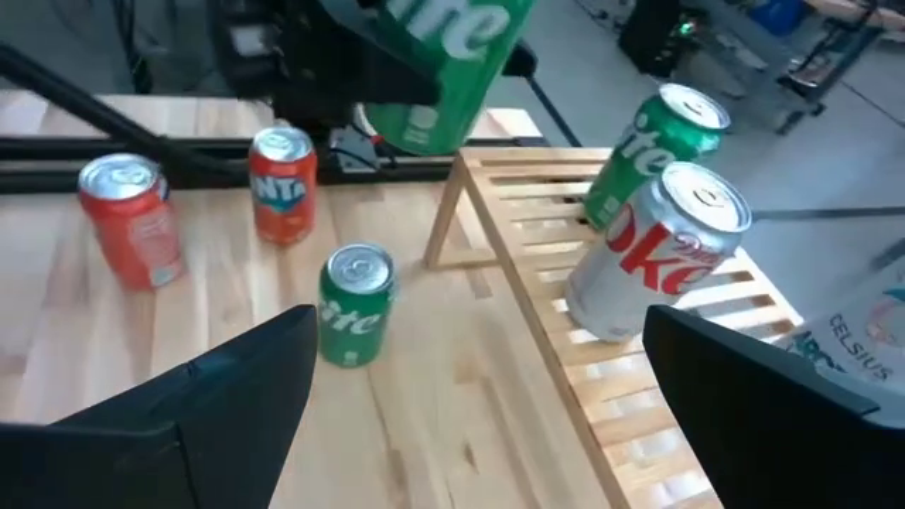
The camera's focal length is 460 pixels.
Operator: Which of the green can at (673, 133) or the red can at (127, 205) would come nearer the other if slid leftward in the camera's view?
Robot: the green can
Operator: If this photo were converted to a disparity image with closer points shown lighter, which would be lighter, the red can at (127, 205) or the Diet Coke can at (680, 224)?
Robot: the Diet Coke can
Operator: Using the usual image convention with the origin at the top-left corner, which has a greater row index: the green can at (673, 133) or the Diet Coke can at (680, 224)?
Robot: the Diet Coke can
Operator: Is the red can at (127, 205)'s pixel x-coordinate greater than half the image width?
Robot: no
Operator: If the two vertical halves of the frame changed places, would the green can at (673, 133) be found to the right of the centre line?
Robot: no
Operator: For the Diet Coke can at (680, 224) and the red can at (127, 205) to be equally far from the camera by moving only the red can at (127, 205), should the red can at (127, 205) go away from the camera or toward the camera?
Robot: toward the camera
